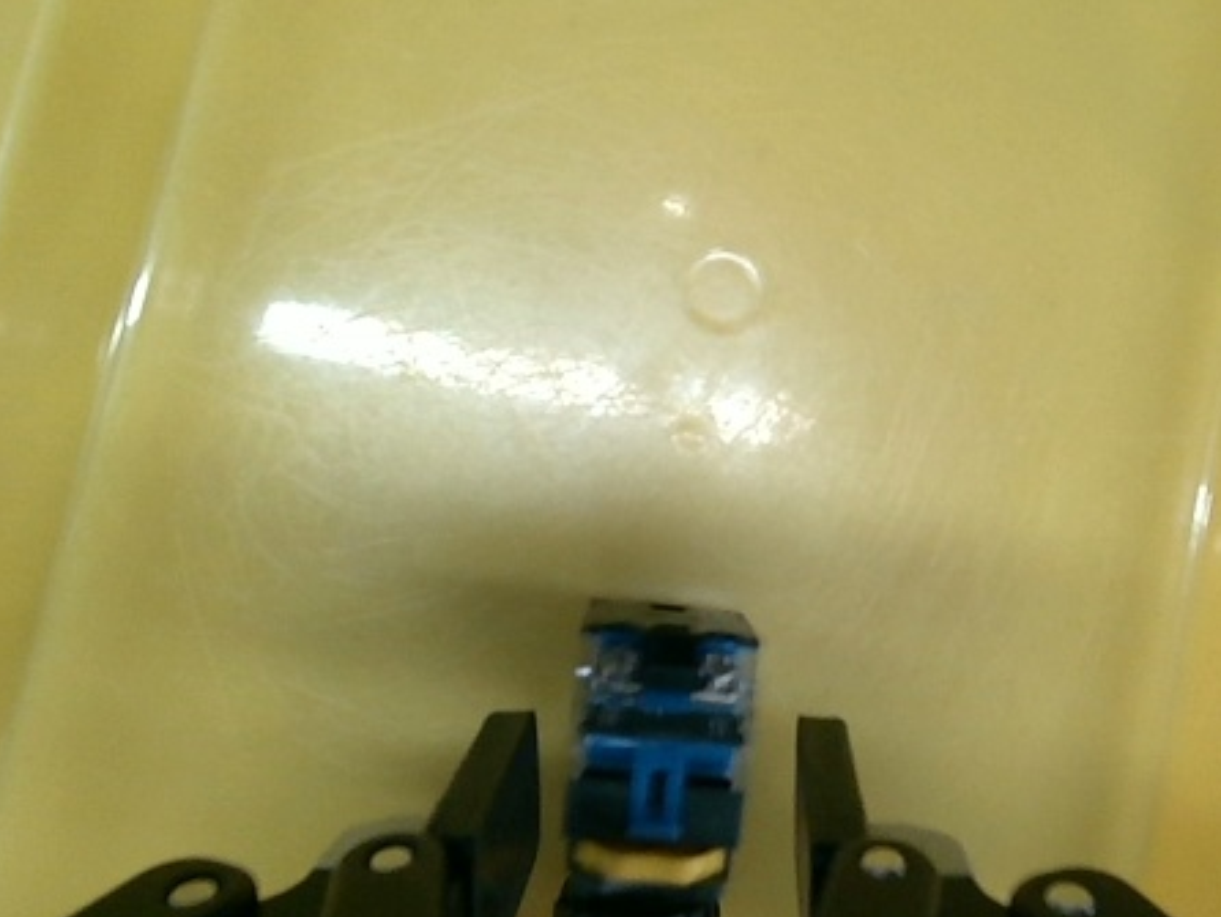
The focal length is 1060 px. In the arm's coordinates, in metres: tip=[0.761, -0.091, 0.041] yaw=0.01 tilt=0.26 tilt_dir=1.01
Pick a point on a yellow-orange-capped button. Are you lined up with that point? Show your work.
Yellow-orange-capped button: at (663, 699)
Going straight down, the gripper lands at: (668, 773)
Gap right in the image ≈ 0.000 m
Gap up in the image ≈ 0.012 m
Image right, in the arm's axes = (cos(yaw), sin(yaw)) = (cos(0.01), sin(0.01)) = (1.000, 0.010)
Image up, in the arm's axes = (-sin(yaw), cos(yaw)) = (-0.010, 1.000)
Move = gap right × image right + gap up × image up = 0.000 × (1.000, 0.010) + 0.012 × (-0.010, 1.000) = (0.000, 0.012) m
Goal = tip + move = (0.761, -0.091) + (0.000, 0.012) = (0.761, -0.079) m
Distance to move = √(0.000² + 0.012²) = 0.012 m
Lined up (within 0.02 m)? 0.012 < 0.02, so yes
